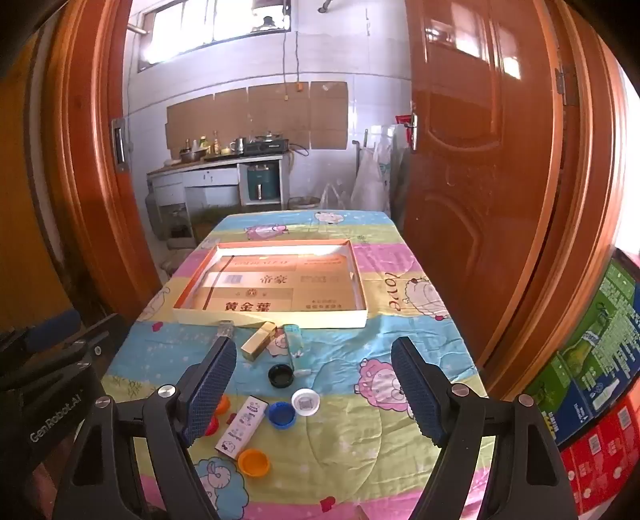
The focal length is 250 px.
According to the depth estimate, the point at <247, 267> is 49 cm from the camera.
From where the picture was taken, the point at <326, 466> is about 19 cm away.
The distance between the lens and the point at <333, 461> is 19 cm.
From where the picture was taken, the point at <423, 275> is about 47 cm away.
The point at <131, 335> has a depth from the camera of 32 cm.
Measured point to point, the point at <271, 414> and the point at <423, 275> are 39 cm apart.
